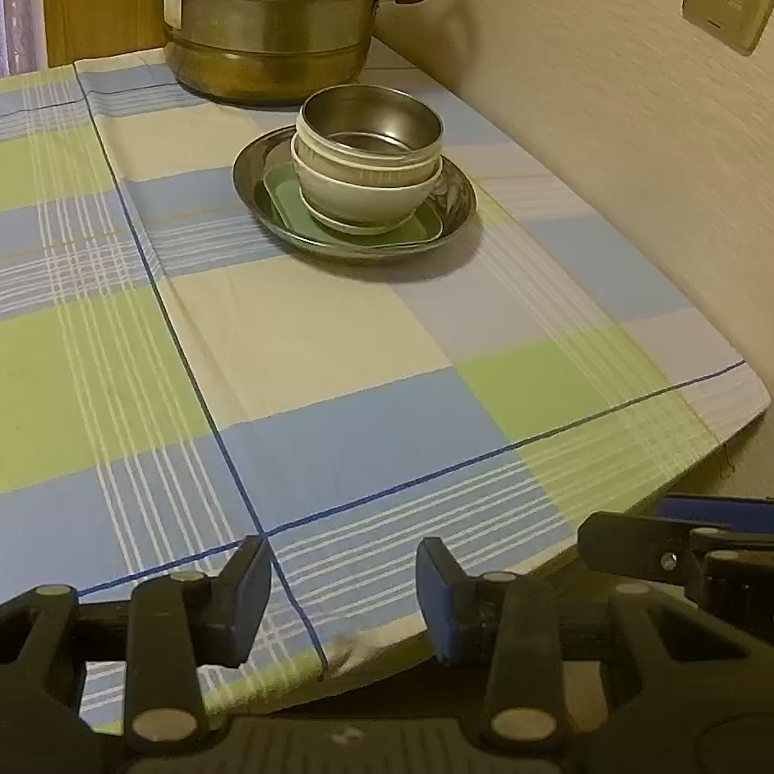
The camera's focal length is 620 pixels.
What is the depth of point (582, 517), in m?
0.377
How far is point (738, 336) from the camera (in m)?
0.513
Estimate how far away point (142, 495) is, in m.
0.346
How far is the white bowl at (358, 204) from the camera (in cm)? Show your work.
Physical size ≈ 10.4 cm
Opposite edges: (299, 182), (427, 195)
Size in pixels = √((427 - 299)² + (195 - 182)²) = 129 px
Depth = focal length × physical size / size in pixels = 620 × 10.4 / 129 = 50.0 cm
